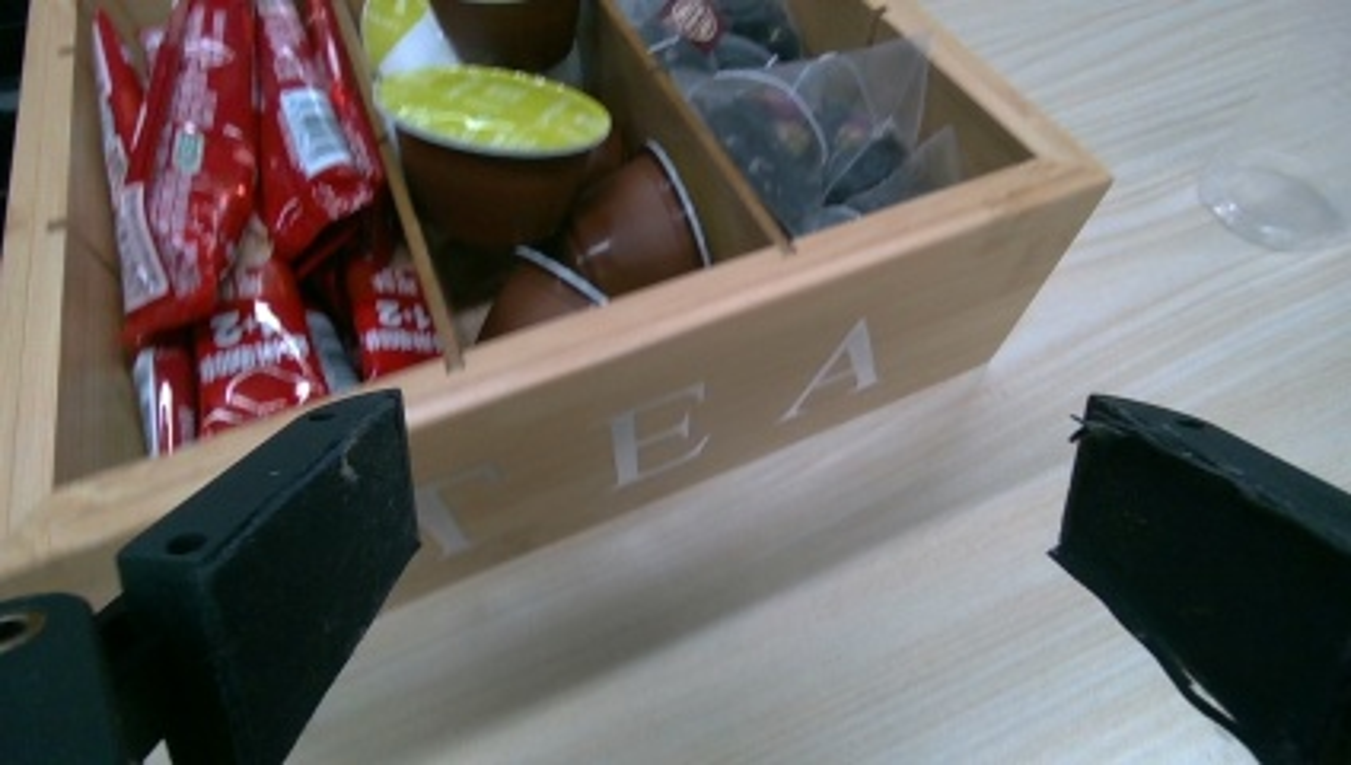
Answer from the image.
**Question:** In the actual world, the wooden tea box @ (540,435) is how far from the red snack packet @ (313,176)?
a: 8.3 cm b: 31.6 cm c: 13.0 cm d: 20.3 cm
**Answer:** a

